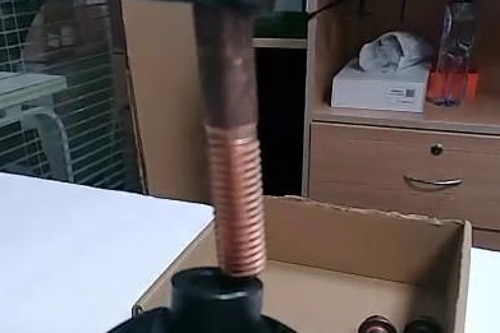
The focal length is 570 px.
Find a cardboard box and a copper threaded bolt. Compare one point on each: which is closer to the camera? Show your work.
Cardboard box: at (344, 264), depth ~ 41.0 cm
Copper threaded bolt: at (223, 28), depth ~ 10.6 cm
Compare the depths: 10.6 < 41.0
Answer: copper threaded bolt
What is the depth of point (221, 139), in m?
0.11
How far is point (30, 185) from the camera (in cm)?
59.1
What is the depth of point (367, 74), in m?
1.22
